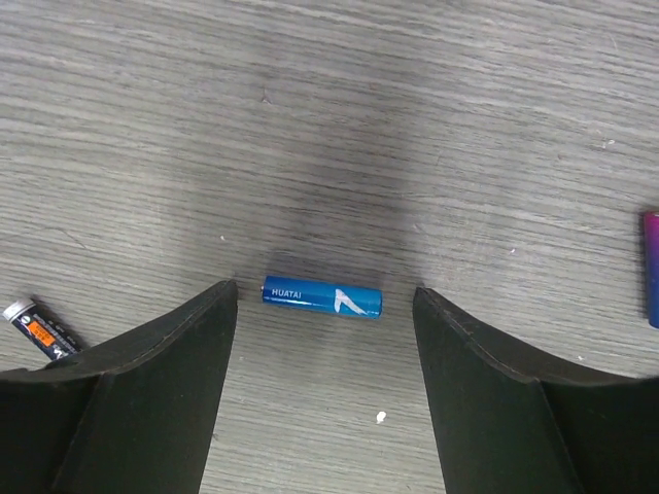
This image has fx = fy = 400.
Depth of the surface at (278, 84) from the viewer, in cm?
13.5 centimetres
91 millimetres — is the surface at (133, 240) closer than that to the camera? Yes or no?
no
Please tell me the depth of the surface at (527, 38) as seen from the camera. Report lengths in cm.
13.0 centimetres
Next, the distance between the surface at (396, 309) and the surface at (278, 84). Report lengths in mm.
91 millimetres
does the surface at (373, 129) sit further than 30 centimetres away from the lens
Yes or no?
no
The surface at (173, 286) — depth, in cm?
15.2 centimetres
